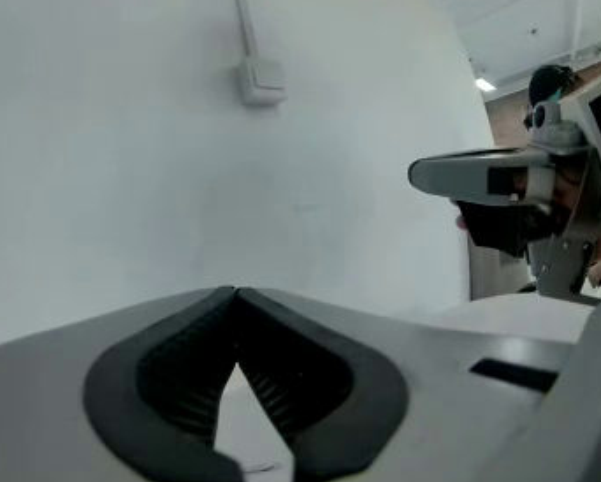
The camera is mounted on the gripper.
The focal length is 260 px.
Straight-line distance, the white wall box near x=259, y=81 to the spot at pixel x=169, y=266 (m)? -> Roughly 0.366 metres.
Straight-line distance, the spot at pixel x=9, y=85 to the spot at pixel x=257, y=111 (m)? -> Roughly 0.448 metres.
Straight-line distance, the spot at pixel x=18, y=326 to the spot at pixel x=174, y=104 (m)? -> Roughly 0.436 metres.
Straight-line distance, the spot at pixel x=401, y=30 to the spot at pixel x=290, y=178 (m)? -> Roughly 0.944 metres.
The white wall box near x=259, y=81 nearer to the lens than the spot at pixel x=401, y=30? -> Yep.
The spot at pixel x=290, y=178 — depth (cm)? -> Roughly 53.7 centimetres.
